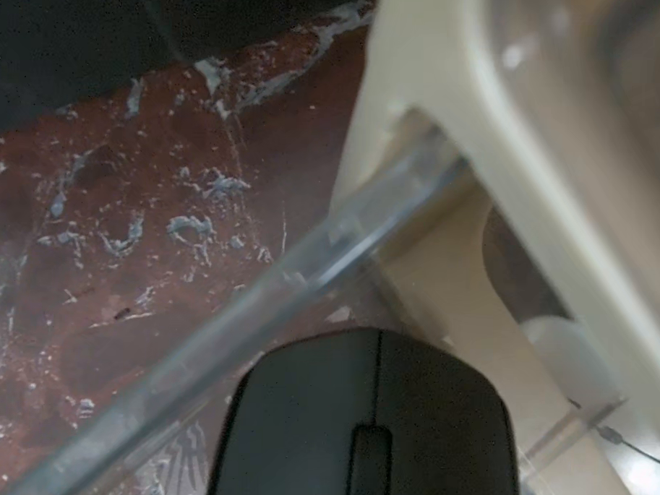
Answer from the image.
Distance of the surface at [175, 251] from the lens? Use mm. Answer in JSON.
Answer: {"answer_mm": 191}
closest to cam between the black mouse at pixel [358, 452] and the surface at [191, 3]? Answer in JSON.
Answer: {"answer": "black mouse at pixel [358, 452]"}
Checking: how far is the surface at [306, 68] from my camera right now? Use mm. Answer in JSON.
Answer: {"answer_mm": 200}
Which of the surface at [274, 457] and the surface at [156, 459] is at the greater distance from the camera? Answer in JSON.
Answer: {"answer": "surface at [156, 459]"}
